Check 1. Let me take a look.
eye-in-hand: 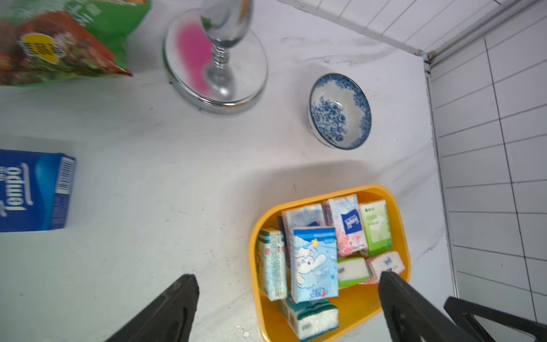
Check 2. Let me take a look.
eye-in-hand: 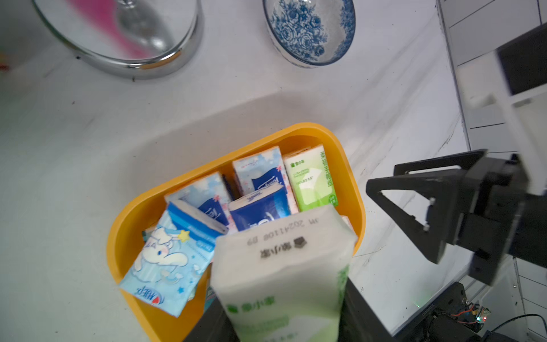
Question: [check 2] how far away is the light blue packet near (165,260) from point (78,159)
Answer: 14.2cm

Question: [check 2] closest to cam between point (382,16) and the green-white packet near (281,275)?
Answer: the green-white packet near (281,275)

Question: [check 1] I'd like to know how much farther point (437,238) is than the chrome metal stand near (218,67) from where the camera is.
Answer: 16.3cm

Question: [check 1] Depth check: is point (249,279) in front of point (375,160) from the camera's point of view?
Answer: yes

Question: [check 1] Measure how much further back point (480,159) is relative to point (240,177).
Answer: 15.8cm

